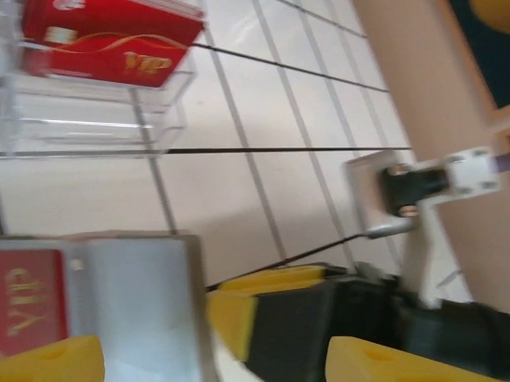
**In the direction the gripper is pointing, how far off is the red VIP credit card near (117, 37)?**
13.7 centimetres.

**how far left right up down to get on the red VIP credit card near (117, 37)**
4.9 centimetres left, then 7.2 centimetres up.

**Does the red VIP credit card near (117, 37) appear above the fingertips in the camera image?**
Yes.

